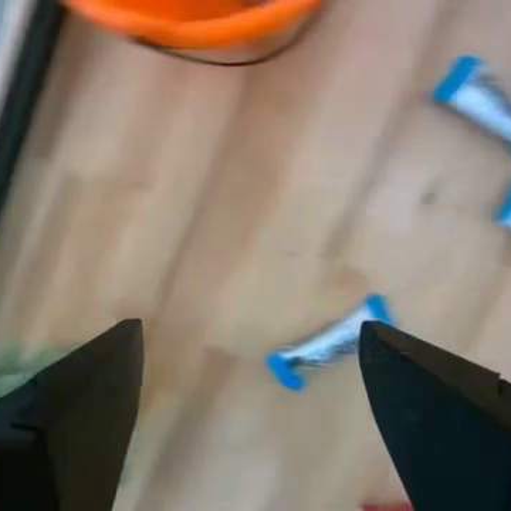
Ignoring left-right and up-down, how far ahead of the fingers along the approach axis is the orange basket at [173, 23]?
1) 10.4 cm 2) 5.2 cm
1)
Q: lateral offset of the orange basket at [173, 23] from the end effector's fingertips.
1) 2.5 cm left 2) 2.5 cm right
1)
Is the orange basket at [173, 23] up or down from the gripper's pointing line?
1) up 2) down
1)
